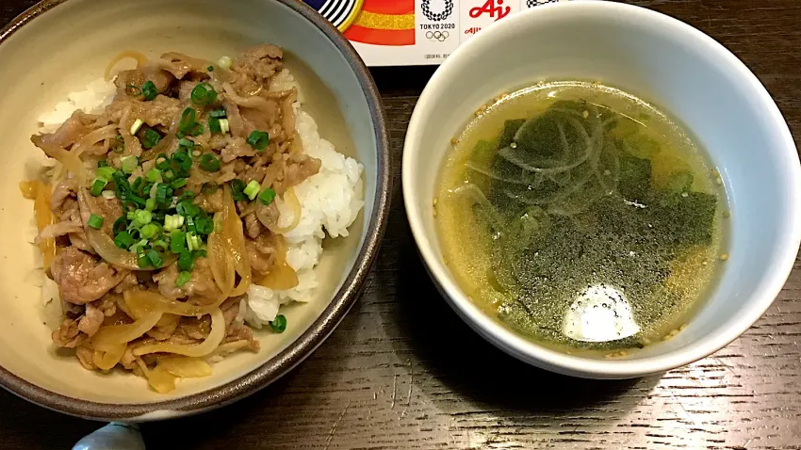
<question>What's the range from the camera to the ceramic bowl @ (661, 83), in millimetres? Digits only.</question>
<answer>359</answer>
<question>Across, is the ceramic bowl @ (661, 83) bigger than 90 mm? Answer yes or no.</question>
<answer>Yes</answer>
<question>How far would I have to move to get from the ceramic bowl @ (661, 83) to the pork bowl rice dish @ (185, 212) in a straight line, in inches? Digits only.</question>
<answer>6.4</answer>
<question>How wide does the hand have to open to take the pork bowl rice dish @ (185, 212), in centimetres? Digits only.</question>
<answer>10.3</answer>
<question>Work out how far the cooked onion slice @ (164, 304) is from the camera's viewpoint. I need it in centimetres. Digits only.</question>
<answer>34.0</answer>
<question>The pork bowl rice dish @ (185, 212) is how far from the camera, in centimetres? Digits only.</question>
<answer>34.2</answer>
